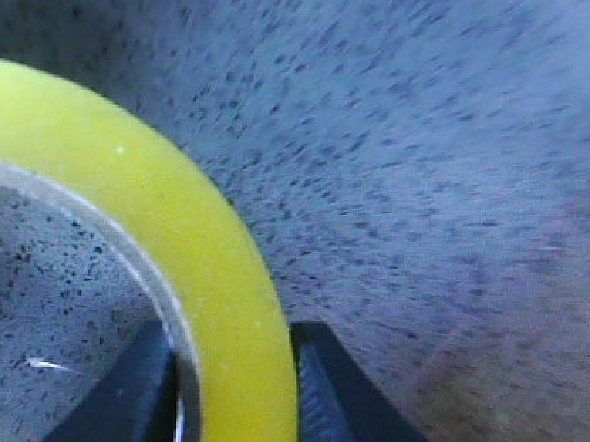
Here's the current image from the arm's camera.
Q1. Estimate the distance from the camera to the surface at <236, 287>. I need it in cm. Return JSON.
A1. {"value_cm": 9.7}

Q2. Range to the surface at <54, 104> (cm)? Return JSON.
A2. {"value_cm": 9.0}

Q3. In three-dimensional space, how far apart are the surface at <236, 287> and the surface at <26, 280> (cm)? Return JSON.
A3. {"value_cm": 9.8}

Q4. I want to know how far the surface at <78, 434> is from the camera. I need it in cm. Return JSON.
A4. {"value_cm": 7.6}

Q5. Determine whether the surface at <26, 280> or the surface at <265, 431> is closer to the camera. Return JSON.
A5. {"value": "surface at <265, 431>"}

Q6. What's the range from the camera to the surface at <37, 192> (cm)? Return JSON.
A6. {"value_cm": 9.0}

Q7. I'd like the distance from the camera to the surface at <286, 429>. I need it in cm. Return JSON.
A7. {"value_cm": 8.1}

